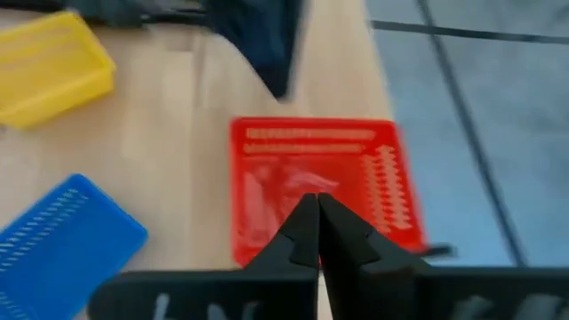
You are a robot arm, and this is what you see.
Measure how much further back the spot at pixel 116,95 is relative to the spot at pixel 317,129. I need it in cm. Return JSON. Answer: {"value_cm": 15.9}
Estimate the distance from the camera to the spot at pixel 398,29. I need it in cm. Return JSON. Answer: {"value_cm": 184.4}
What's the camera depth reading for the spot at pixel 449,88 in cm? Return JSON. Answer: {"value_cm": 175.5}
How far off is the spot at pixel 524,259 from whoever took this picture in cm? Return JSON. Answer: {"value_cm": 144.4}
i need the depth for the spot at pixel 172,197
I need it in cm. Return JSON. Answer: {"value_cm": 39.5}
Quick one: depth of the spot at pixel 81,156 in cm? Return JSON. Answer: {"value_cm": 38.7}
